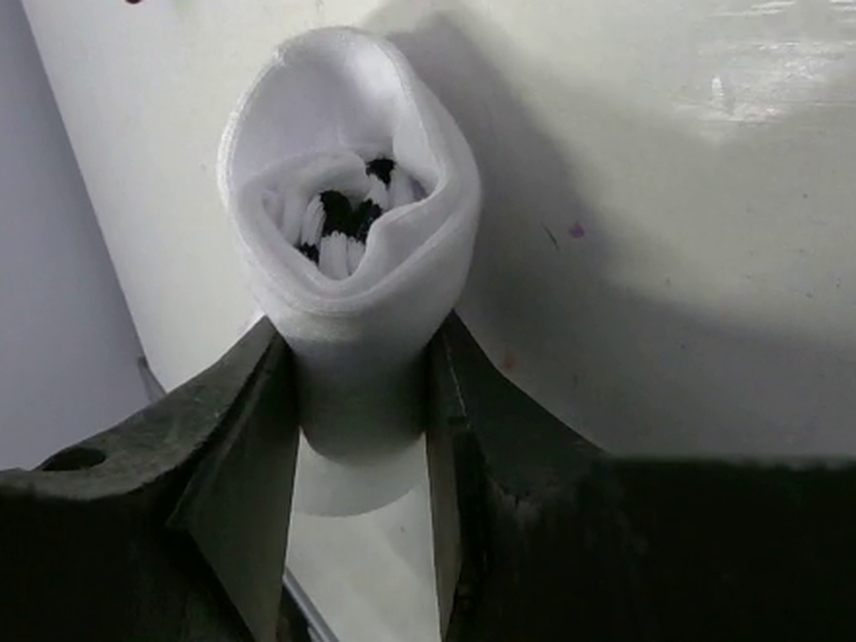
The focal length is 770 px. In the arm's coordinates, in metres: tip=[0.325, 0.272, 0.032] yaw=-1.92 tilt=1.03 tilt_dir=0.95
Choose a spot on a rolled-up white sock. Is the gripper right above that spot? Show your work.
Rolled-up white sock: pixel (349, 201)
Spot straight below the gripper: (455, 282)
Gap right in the image ≈ -0.001 m
Gap up in the image ≈ 0.028 m
Image right, in the arm's axes = (cos(yaw), sin(yaw)) = (cos(-1.92), sin(-1.92)) = (-0.342, -0.940)
Image up, in the arm's axes = (-sin(yaw), cos(yaw)) = (0.940, -0.342)
Move = gap right × image right + gap up × image up = -0.001 × (-0.342, -0.940) + 0.028 × (0.940, -0.342) = (0.027, -0.009) m
Target = tip + move = (0.325, 0.272) + (0.027, -0.009) = (0.352, 0.263) m
Length of the move = √(0.027² + (-0.009)²) = 0.028 m
Lined up (within 0.02 m)? 0.028 ≥ 0.02, so no
